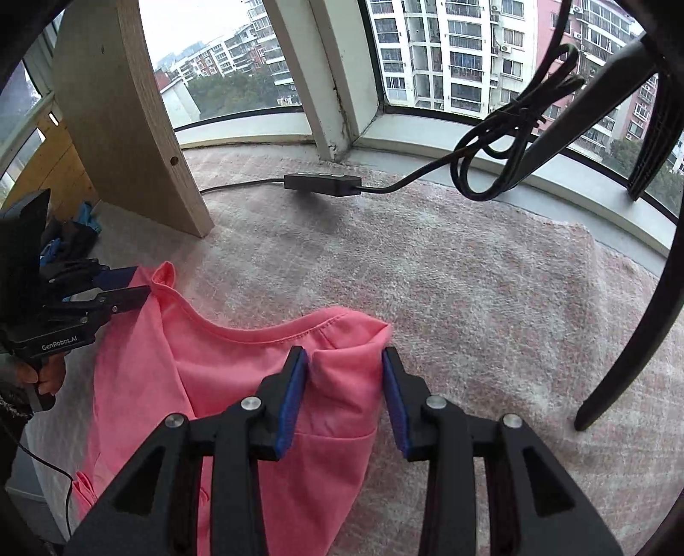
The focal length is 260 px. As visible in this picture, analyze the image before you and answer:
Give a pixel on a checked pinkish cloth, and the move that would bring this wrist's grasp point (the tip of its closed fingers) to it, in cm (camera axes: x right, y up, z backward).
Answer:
[470,278], offset (7.0, 3.9, -0.5)

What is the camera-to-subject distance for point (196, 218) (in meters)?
0.198

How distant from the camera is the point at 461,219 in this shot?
15.4 centimetres

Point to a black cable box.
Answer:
(323, 183)

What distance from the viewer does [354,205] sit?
17.9 cm

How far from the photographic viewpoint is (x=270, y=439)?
0.069 metres

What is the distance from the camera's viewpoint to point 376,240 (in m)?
0.160

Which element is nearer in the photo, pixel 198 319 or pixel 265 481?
pixel 265 481

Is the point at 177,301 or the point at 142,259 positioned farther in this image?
the point at 142,259

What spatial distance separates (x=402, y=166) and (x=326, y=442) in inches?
7.66

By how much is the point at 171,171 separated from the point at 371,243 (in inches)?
6.74

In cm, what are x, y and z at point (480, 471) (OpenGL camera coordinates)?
(6.5, -8.8, -8.7)

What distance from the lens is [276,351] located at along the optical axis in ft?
0.450

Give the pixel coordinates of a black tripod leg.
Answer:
(633, 342)

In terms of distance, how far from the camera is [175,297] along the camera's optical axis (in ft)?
0.561

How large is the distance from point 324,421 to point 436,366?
0.060 m

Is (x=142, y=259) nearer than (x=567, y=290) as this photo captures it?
No

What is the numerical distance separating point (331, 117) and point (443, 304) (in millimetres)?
174

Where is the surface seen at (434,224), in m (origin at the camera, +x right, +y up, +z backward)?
(0.058, 0.037, -0.157)

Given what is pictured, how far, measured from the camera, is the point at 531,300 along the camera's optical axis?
11.9 cm
